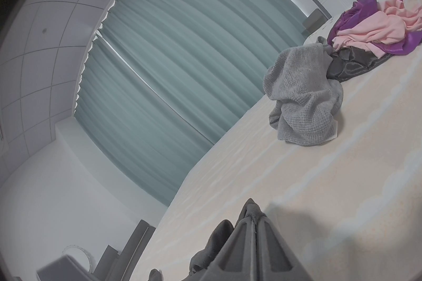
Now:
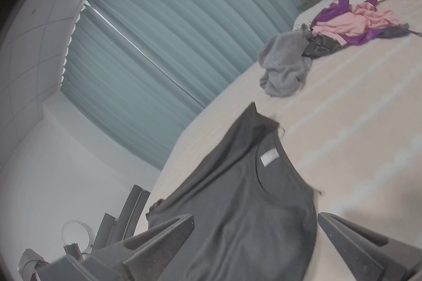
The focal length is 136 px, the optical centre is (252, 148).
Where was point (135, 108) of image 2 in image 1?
[144, 142]
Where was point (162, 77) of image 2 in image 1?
[171, 112]
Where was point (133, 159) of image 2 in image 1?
[141, 193]
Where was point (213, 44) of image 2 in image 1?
[220, 78]
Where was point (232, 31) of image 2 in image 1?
[239, 64]
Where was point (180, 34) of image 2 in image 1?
[187, 68]
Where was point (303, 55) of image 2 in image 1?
[328, 77]
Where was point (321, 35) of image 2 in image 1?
[347, 46]
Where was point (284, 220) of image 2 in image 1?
out of view
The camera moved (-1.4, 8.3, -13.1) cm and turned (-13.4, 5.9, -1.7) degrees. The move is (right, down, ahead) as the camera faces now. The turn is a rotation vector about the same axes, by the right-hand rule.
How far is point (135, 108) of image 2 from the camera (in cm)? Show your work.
Same point in image 1: (144, 142)
Lens distortion: too large to triangulate
Depth by eye ≈ 147.3 cm
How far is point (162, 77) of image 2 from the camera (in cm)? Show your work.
Same point in image 1: (171, 112)
Lens distortion: too large to triangulate
Depth by eye ≈ 129.3 cm
